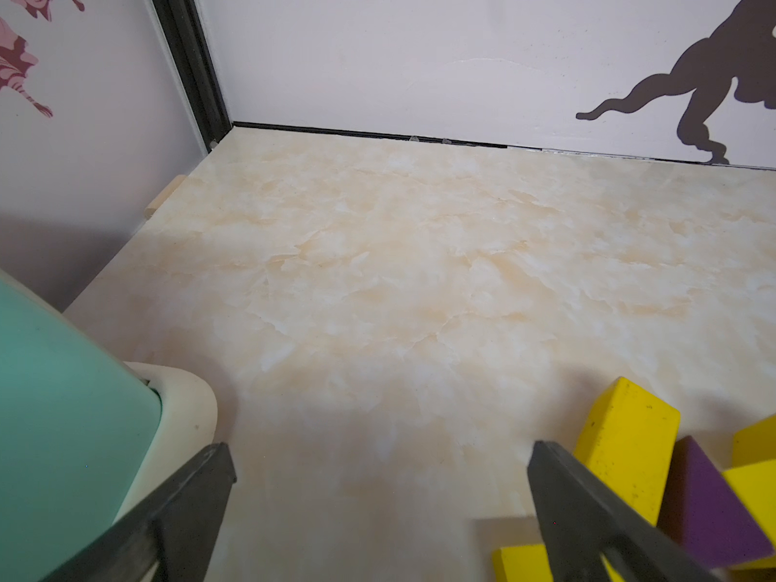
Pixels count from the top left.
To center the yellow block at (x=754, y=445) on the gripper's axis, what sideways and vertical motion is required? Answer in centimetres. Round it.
Shift 20 cm to the right and 6 cm down.
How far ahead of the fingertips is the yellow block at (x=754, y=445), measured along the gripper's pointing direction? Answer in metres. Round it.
Around 0.05 m to go.
